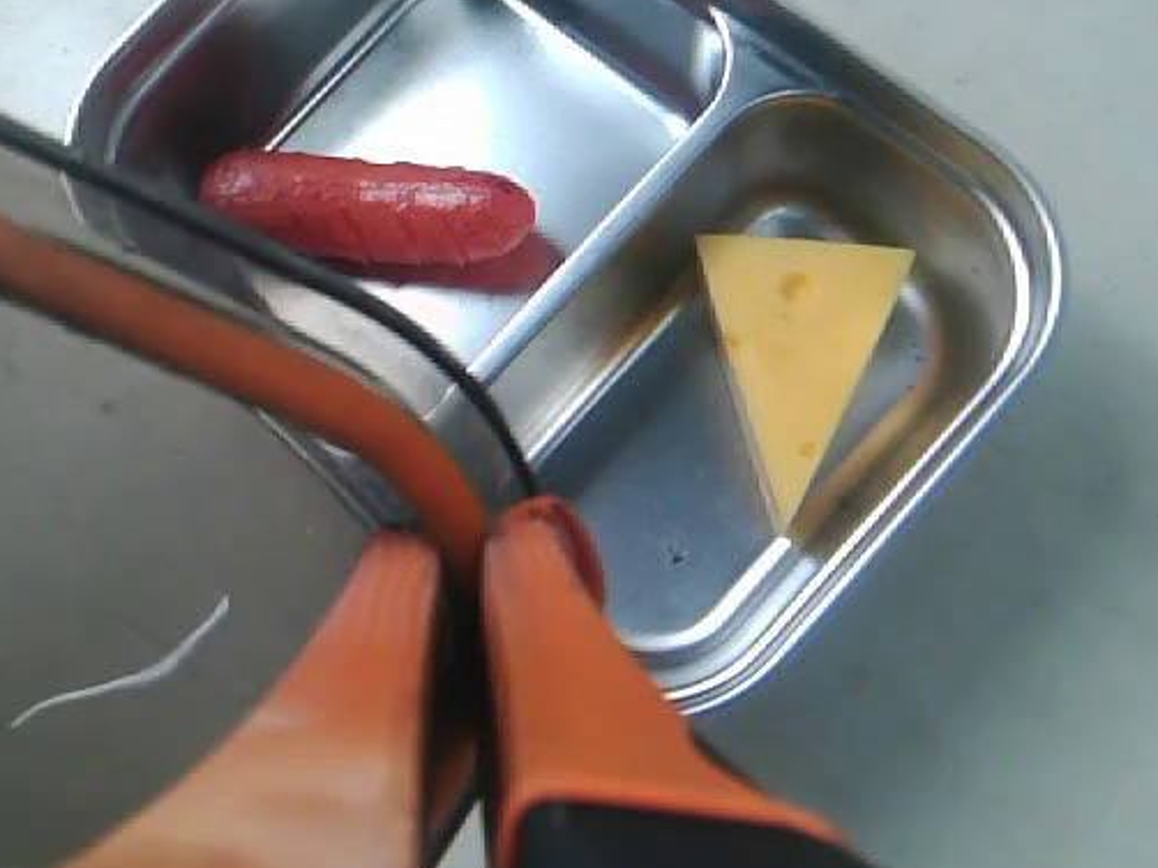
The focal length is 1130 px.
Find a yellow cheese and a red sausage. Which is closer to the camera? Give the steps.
Yellow cheese: pixel (794, 338), depth ≈ 27.0 cm
Red sausage: pixel (367, 213), depth ≈ 31.1 cm
Comparison: 27.0 < 31.1
Closer to the camera: yellow cheese
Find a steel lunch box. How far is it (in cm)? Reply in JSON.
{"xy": [983, 199], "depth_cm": 25.0}
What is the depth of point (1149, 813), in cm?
25.7
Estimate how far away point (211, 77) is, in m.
0.323
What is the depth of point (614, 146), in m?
0.331
